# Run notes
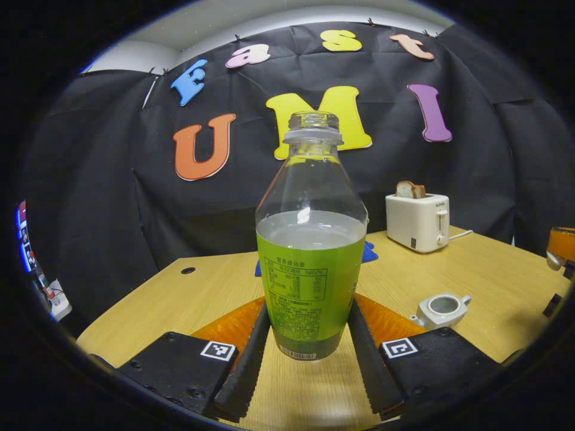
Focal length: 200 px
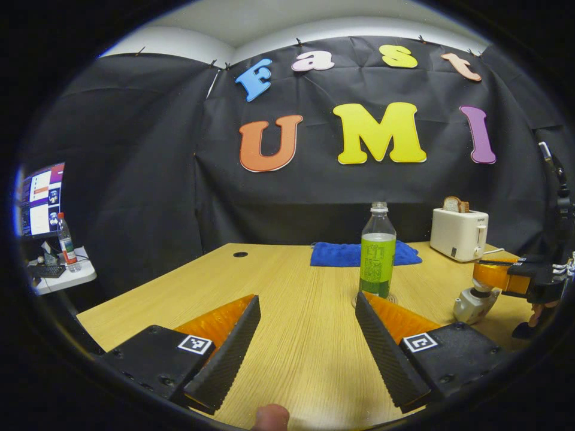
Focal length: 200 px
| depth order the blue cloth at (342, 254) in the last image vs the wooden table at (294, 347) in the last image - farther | The blue cloth. |
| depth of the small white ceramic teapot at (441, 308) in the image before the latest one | 0.151m. |
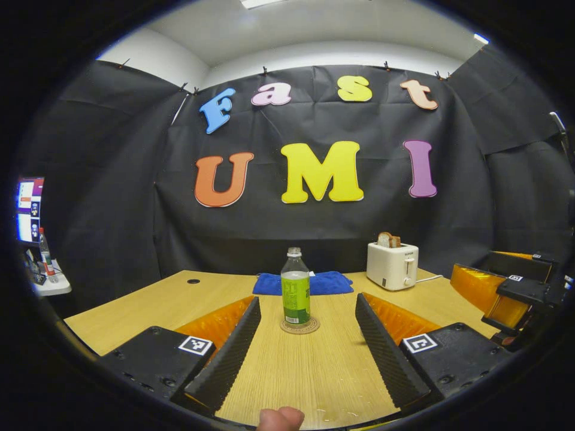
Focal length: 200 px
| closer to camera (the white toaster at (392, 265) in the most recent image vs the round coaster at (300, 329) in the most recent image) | The round coaster. |
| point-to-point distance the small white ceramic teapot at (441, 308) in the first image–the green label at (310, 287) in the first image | 0.218m. |
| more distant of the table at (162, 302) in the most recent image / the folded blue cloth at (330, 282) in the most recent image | The folded blue cloth. |
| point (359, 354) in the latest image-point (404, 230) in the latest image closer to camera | Point (359, 354) in the latest image. |
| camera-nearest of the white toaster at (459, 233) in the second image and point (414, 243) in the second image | The white toaster at (459, 233) in the second image. |
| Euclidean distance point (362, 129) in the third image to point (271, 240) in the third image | 0.672m. |
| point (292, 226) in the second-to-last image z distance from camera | 0.712m. |
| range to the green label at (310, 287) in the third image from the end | 0.080m. |
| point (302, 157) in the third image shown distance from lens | 0.739m. |
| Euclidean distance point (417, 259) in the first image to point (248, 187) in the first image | 0.551m. |
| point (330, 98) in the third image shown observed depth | 0.743m. |
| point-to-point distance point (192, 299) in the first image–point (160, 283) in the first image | 0.190m. |
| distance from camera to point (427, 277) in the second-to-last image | 0.326m. |
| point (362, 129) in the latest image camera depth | 0.715m. |
